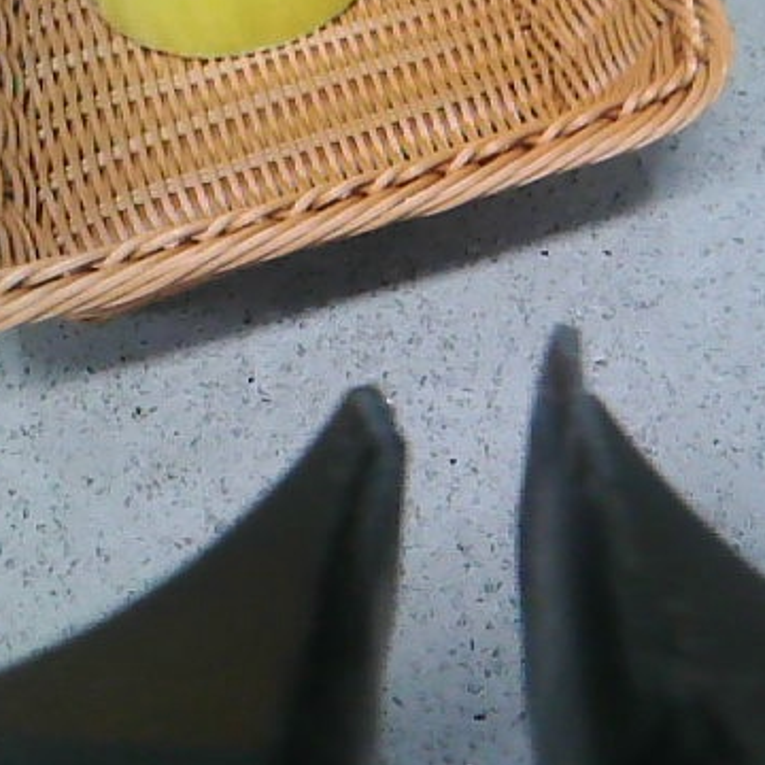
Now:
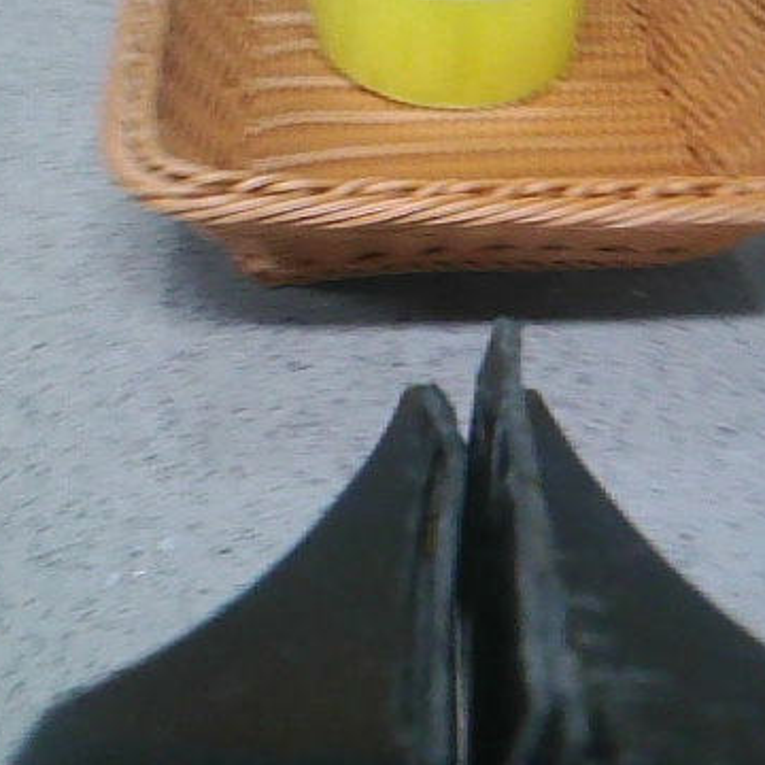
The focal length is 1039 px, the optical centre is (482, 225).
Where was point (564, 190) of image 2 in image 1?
[367, 187]
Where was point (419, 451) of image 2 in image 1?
on the gripper
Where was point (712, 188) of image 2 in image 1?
[533, 137]
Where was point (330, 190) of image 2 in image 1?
[103, 261]
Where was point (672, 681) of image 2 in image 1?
on the gripper
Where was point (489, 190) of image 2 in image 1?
[284, 211]
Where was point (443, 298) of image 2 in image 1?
[285, 286]
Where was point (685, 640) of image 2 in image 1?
on the gripper
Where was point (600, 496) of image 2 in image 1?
on the gripper
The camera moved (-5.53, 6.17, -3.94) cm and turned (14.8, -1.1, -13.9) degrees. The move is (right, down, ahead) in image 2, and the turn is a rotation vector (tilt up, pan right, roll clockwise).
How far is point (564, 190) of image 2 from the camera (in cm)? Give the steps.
In image 1: (367, 187)
Lens distortion: small
Without the rotation = (367, 187) rotated by (-14.8, 1.1, 13.9) degrees = (365, 431)
Parallax in y = 431 - 190 = 241 px
Pixels from centre = 431 - 225 = 206 px
Depth = (focal length * move down - pixels from centre * move ahead) / parallax = (1039 * 6.17 - 206 * (-3.94)) / 241 = (6410.63 - (-811.64)) / 241 = 7222.27 / 241 = 30.0 cm
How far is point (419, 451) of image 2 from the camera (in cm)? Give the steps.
In image 1: it moves with the camera, so can't triangulate
Estimated depth ≈ 10.1 cm
